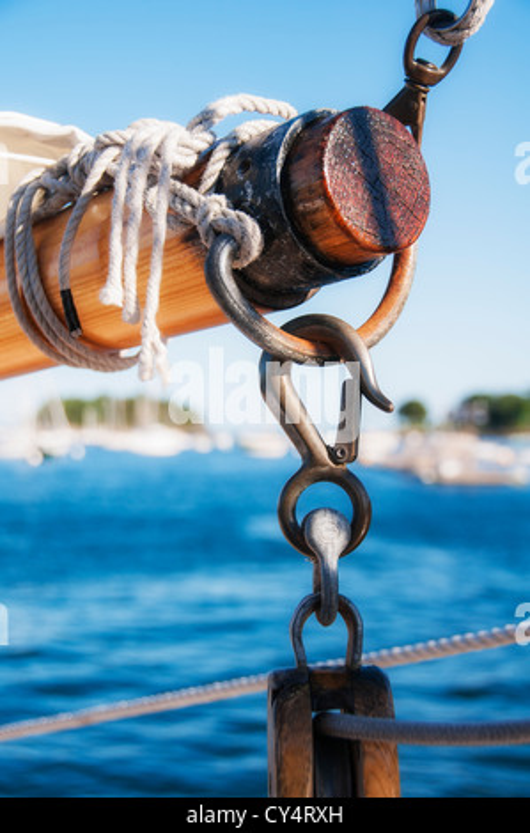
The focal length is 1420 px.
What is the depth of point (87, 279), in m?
0.90
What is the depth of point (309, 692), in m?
0.76
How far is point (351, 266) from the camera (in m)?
0.82
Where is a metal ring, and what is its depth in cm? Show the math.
Pixel: (282, 337)
Endpoints: (215, 298), (399, 314)
Apparent size = sqrt((399 - 215)^2 + (314 - 298)^2) = 185 px
True size ≈ 10.0 cm
Distance = focal length * true size / apparent size = 1420 * 10.0 / 185 = 76.8 cm
